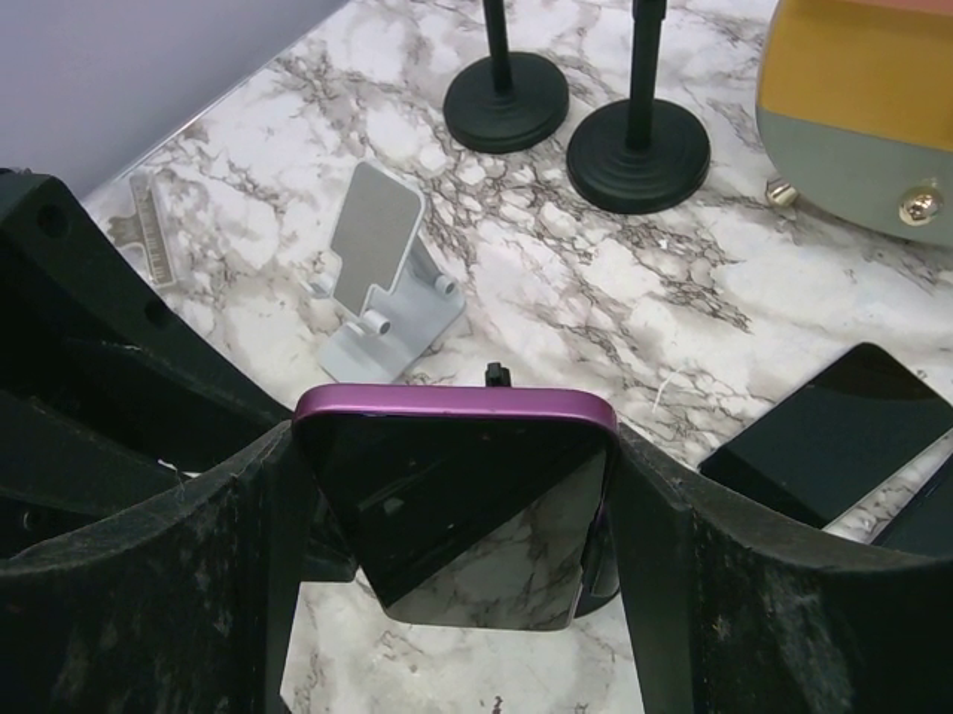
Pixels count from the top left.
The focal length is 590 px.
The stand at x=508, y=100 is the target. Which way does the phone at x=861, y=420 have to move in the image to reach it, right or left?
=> Left.
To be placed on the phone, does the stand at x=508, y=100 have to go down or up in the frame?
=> Down.
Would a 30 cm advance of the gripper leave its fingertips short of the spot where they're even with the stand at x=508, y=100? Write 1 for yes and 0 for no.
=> 1
